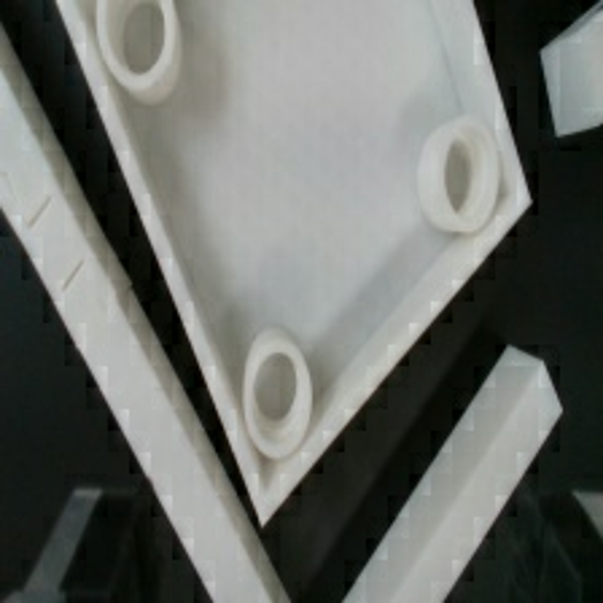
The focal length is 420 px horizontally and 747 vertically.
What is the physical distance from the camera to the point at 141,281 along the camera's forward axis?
8.45 inches

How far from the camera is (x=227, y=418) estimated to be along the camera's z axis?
0.639ft

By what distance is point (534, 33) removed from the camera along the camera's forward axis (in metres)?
0.243

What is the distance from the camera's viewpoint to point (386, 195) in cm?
23.0

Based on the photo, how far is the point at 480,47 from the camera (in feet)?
0.684

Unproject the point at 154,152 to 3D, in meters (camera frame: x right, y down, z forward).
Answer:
(-0.074, -0.040, 0.208)

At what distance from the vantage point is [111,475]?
0.216 meters

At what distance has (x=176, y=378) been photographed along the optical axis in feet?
0.708

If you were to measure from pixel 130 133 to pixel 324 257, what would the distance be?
0.100 m

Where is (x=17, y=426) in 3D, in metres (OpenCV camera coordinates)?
(-0.140, 0.036, 0.207)

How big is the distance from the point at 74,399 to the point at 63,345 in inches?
0.62

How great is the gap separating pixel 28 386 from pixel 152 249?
69 millimetres

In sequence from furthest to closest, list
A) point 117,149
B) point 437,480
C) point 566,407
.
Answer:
point 566,407 > point 437,480 > point 117,149

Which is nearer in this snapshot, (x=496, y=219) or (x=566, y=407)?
(x=496, y=219)

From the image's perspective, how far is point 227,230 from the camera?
0.217 metres

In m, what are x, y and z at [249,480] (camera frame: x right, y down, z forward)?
(-0.026, 0.048, 0.198)

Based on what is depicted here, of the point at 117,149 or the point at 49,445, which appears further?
the point at 49,445

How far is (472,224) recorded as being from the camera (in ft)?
0.692

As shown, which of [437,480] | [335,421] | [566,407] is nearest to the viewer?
[335,421]

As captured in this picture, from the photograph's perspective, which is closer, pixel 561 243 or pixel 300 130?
pixel 300 130

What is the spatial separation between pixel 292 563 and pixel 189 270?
0.348 ft

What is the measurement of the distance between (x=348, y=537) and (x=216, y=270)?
0.111 m

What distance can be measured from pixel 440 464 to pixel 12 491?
22.3 cm
